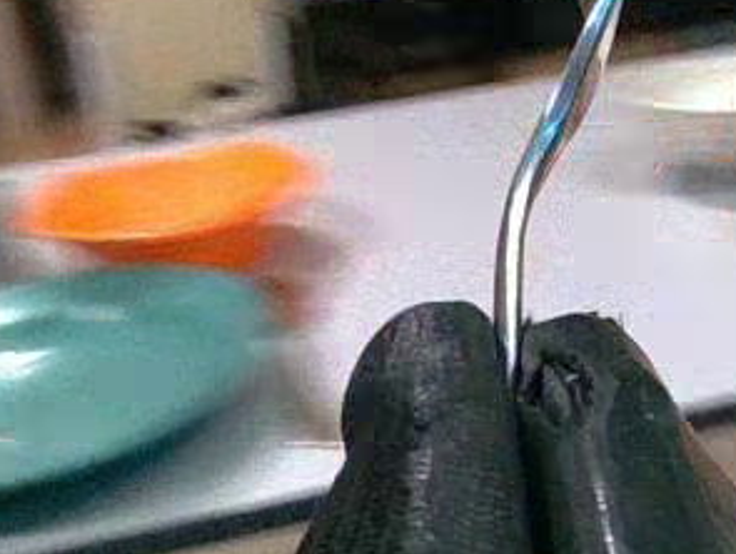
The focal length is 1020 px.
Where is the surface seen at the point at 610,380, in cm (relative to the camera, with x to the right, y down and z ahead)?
(1.8, 0.8, 7.5)

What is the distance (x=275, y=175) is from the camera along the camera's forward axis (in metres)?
0.67

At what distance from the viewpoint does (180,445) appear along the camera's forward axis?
44.4 centimetres

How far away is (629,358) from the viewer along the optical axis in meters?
0.08

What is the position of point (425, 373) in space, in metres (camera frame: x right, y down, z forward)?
(0.004, 0.007, 0.079)

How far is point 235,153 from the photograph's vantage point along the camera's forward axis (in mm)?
712

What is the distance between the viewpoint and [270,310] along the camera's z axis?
0.56m

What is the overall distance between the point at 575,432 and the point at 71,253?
551mm

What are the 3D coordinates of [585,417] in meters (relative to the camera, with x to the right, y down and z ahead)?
(0.016, 0.010, 0.072)

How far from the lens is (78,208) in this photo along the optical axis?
2.220ft

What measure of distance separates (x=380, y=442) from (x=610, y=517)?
17mm

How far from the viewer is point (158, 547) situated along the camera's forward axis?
0.41 metres

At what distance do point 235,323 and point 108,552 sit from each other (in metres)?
0.13

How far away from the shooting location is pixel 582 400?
0.244 feet

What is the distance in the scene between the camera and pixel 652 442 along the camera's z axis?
2.67 inches
